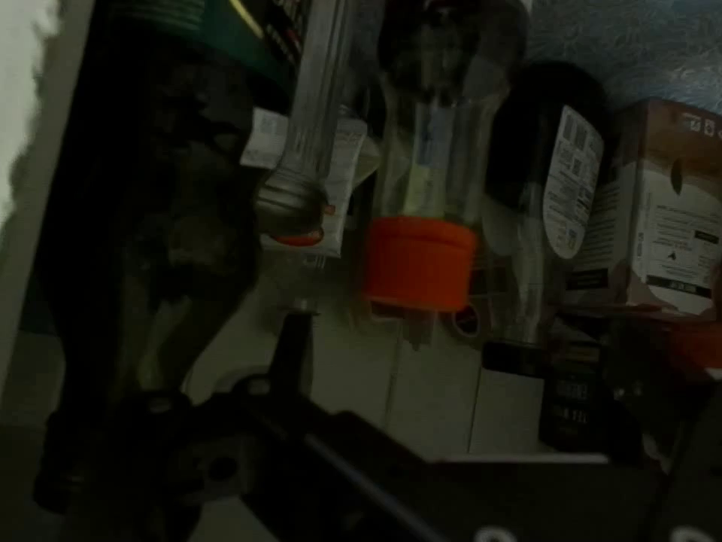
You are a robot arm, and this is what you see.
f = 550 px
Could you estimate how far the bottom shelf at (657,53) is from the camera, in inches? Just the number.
11.9
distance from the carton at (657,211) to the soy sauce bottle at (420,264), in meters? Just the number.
0.250
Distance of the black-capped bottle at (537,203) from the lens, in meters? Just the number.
0.313
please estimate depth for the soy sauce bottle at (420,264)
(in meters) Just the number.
0.151
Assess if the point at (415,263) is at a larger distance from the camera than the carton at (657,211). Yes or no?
No
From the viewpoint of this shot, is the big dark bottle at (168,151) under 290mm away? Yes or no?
Yes
